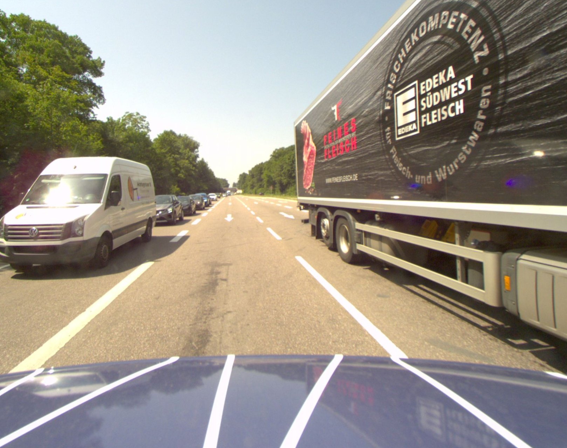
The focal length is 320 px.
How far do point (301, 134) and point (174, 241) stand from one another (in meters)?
5.62

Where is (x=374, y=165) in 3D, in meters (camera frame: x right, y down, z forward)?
(1.32, -0.88, 4.98)

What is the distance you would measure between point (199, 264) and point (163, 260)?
1.19 meters

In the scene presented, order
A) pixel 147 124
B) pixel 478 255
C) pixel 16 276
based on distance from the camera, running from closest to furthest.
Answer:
pixel 478 255
pixel 16 276
pixel 147 124

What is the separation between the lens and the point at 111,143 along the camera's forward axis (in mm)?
38945

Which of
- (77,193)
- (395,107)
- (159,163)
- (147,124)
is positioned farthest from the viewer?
(147,124)

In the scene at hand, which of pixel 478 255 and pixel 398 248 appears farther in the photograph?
pixel 398 248

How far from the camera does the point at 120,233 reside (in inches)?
291

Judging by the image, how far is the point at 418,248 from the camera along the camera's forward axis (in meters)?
5.24

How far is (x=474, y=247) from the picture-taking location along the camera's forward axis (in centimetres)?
412

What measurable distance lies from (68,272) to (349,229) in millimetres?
6103

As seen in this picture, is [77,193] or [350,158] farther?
[77,193]

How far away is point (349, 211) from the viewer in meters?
6.24

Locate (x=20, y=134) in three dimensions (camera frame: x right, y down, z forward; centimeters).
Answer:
(-2061, -696, 2153)

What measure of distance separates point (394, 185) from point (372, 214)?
0.77 meters

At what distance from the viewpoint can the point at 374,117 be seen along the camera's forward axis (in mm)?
4811

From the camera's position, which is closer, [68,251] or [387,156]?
[387,156]

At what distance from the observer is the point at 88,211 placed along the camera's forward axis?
6082 millimetres

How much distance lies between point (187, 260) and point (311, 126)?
4670 millimetres

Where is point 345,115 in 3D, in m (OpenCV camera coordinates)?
(1.11, -2.01, 5.99)

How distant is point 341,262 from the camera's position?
23.1 feet

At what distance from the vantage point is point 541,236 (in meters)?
2.67

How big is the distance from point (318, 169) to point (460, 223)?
4705 millimetres
